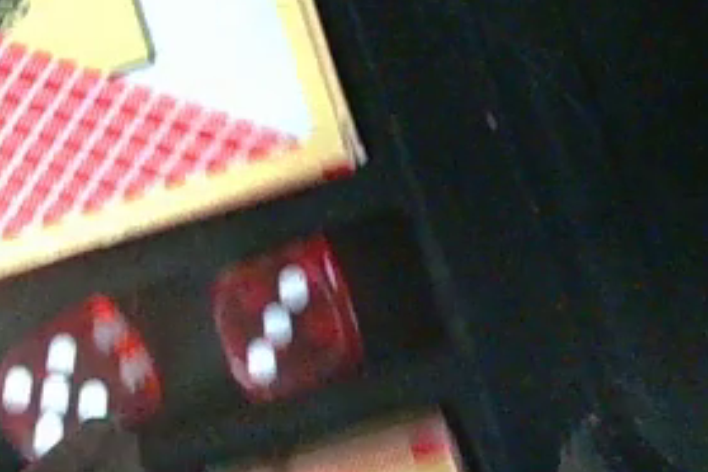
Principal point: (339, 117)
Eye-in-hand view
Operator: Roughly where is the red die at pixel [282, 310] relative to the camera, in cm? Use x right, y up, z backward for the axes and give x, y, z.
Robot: (-0.7, -2.4, -12.4)
